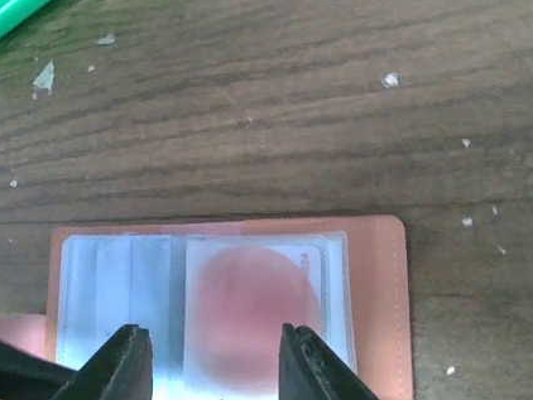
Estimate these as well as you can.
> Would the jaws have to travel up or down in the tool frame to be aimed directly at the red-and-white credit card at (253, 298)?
down
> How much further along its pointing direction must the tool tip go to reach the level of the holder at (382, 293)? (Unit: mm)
approx. 66 mm
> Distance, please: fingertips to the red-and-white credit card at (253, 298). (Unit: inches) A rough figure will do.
approx. 4 in
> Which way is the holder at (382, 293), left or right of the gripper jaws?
right
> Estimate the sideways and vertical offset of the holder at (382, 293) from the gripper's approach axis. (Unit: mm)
58 mm right and 36 mm down
